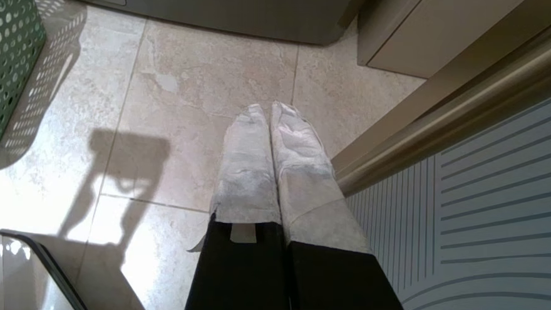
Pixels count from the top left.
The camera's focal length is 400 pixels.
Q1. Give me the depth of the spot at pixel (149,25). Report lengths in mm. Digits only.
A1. 779

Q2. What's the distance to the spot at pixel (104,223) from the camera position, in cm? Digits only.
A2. 67

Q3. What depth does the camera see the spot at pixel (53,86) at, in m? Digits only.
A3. 0.71

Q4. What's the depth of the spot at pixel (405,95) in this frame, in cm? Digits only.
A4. 84

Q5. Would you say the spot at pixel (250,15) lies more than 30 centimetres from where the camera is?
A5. yes

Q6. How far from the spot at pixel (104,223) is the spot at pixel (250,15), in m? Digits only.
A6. 0.45

